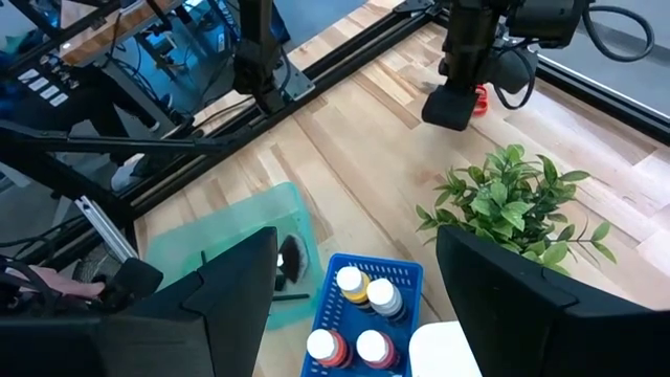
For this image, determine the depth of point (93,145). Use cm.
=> 53.8 centimetres
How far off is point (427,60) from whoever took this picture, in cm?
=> 64.2 centimetres
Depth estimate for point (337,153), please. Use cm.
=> 59.2 centimetres
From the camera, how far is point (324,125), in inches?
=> 25.2 inches
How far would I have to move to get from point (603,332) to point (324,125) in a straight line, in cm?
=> 60.4 centimetres
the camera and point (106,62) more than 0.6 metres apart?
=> yep
